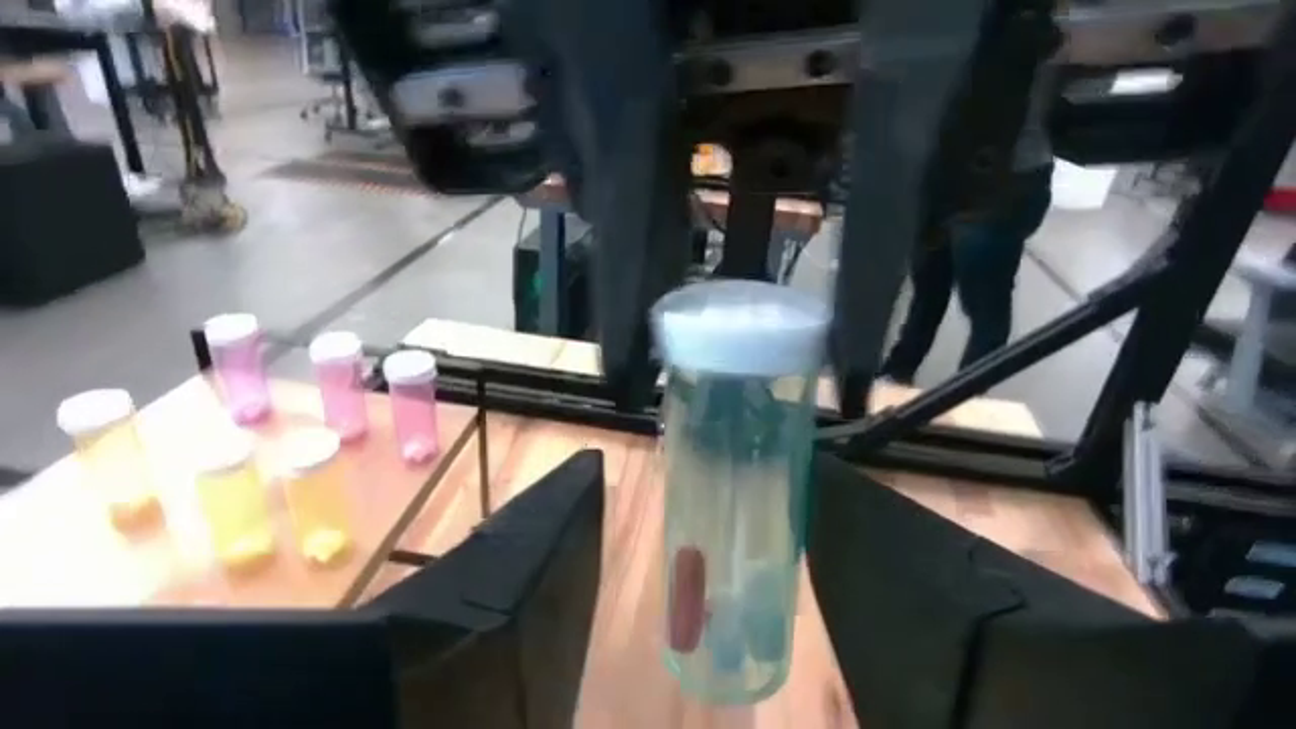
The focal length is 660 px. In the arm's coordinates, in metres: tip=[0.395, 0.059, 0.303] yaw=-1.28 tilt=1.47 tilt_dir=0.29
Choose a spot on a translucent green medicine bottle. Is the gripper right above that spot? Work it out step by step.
Translucent green medicine bottle: at (734, 507)
Going straight down, the gripper lands at: (712, 483)
Offset right in the image ≈ 0.003 m
Offset up in the image ≈ -0.011 m
Image right, in the arm's axes = (cos(yaw), sin(yaw)) = (cos(-1.28), sin(-1.28)) = (0.287, -0.958)
Image up, in the arm's axes = (-sin(yaw), cos(yaw)) = (0.958, 0.287)
Move = offset right · image right + offset up · image up = 0.003 · (0.287, -0.958) + (-0.011) · (0.958, 0.287) = (-0.010, -0.006) m
New position = tip + move = (0.395, 0.059) + (-0.010, -0.006) = (0.385, 0.053) m
Length of the move = √((-0.010)² + (-0.006)²) = 0.012 m
Lined up (within 0.02 m)? 0.012 < 0.02, so yes
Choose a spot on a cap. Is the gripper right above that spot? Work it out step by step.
Cap: at (740, 335)
Going straight down, the gripper lands at: (712, 483)
Offset right in the image ≈ 0.001 m
Offset up in the image ≈ -0.008 m (measured in the arm's xy plane; from this camera angle, the point appears above the landing spot)
Image right, in the arm's axes = (cos(yaw), sin(yaw)) = (cos(-1.28), sin(-1.28)) = (0.287, -0.958)
Image up, in the arm's axes = (-sin(yaw), cos(yaw)) = (0.958, 0.287)
Move = offset right · image right + offset up · image up = 0.001 · (0.287, -0.958) + (-0.008) · (0.958, 0.287) = (-0.007, -0.003) m
New position = tip + move = (0.395, 0.059) + (-0.007, -0.003) = (0.388, 0.056) m
Length of the move = √((-0.007)² + (-0.003)²) = 0.008 m
Lined up (within 0.02 m)? 0.008 < 0.02, so yes
